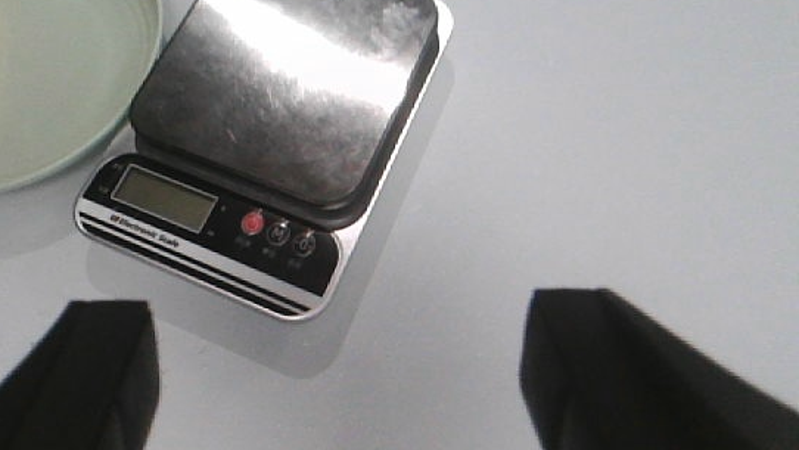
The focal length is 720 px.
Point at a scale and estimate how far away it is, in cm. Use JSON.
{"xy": [273, 108], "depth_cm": 38.3}
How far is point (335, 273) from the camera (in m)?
0.35
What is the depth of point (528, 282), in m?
0.37
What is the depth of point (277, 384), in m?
0.35
